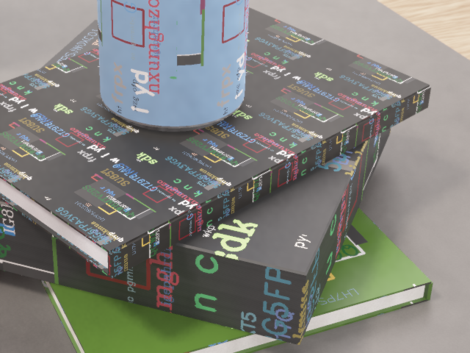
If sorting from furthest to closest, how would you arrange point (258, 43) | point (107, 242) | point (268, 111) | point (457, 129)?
point (457, 129), point (258, 43), point (268, 111), point (107, 242)

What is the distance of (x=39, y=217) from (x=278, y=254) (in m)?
0.097

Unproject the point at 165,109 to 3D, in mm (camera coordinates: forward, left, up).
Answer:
(449, 30, 29)

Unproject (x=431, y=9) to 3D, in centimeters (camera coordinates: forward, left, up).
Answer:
(292.6, -54.9, 46.5)

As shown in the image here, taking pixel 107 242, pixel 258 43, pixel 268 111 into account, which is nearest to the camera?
pixel 107 242

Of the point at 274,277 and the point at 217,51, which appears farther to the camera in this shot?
the point at 217,51

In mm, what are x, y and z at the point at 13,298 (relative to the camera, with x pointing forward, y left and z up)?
(452, 96, -53)

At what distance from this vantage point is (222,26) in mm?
437

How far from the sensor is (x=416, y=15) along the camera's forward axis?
288.7 cm

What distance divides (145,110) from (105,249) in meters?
0.086

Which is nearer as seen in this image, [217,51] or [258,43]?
[217,51]

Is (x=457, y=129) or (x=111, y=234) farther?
(x=457, y=129)

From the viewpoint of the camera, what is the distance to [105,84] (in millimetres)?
462

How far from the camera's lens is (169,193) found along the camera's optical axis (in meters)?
0.419

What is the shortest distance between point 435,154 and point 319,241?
0.573 feet

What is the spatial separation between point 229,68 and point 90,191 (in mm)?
84

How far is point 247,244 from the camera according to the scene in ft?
1.351

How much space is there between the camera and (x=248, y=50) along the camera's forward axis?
532 mm

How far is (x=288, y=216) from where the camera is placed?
1.408ft

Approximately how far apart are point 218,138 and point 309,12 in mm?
289

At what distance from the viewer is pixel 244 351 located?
428 millimetres

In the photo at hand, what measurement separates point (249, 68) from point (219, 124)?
5.8 centimetres

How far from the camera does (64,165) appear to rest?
433 millimetres
